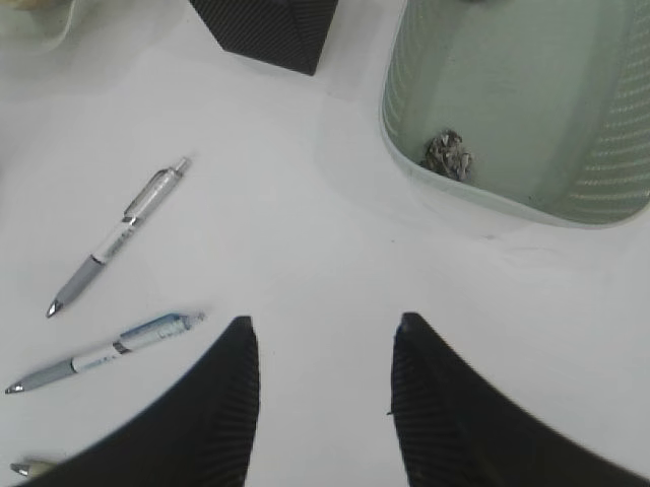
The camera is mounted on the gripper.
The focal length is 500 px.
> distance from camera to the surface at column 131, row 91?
Around 370 mm.
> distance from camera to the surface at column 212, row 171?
Around 360 mm.
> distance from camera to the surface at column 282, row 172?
Around 356 mm.
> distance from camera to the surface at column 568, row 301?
Around 332 mm.
